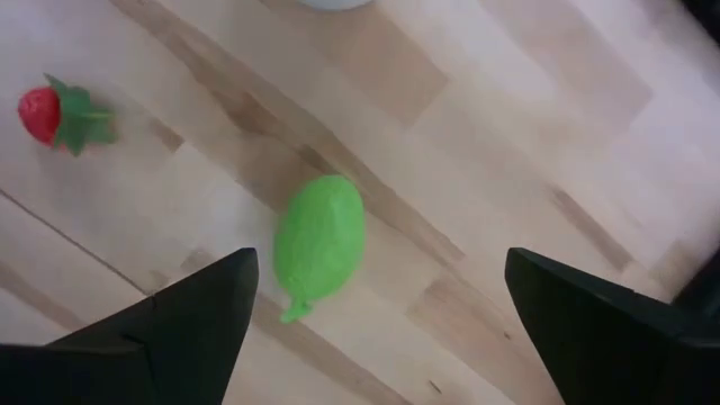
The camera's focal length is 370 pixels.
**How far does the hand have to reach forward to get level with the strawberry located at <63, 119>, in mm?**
85 millimeters

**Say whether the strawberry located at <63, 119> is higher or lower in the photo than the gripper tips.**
higher

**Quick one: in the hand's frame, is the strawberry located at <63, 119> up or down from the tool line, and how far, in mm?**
31 millimeters up

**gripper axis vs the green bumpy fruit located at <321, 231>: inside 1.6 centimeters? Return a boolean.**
false

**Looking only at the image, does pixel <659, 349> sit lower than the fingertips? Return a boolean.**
true

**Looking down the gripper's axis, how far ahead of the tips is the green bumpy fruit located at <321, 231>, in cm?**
7 centimeters

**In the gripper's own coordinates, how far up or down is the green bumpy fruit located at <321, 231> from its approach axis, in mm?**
21 millimeters down

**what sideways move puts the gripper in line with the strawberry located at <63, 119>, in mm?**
156 millimeters to the left

